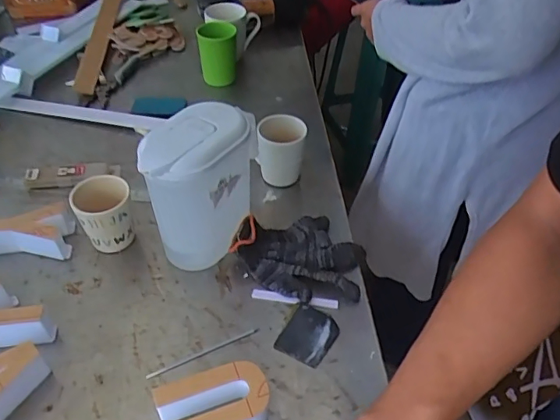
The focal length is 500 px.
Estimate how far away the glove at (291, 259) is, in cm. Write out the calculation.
Edge pixels: (236, 252), (365, 252)
Actual span ~ 16.9 cm
Apparent span = 365 - 236 = 129 px
Depth = focal length * actual span / apparent span = 500 * 16.9 / 129 = 65.5 cm
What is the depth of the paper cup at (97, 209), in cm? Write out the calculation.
Edge pixels: (103, 174), (103, 253)
Actual span ~ 10.4 cm
Apparent span = 253 - 174 = 79 px
Depth = focal length * actual span / apparent span = 500 * 10.4 / 79 = 65.8 cm
